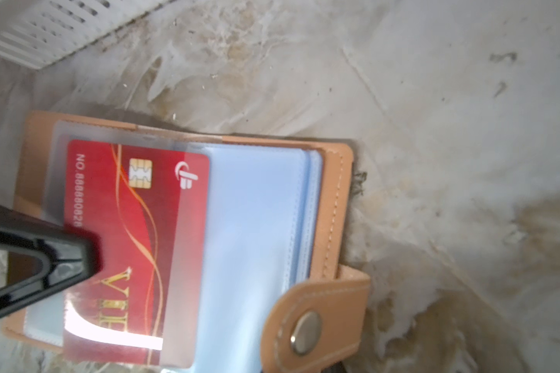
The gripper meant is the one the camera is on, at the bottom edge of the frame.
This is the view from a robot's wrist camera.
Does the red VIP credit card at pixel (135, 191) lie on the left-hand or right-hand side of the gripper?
left
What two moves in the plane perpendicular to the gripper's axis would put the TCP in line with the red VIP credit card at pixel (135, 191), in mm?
left 72 / up 48
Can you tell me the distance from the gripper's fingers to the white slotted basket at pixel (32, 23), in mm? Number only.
193
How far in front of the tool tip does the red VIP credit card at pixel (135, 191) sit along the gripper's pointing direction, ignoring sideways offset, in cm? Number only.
3.9
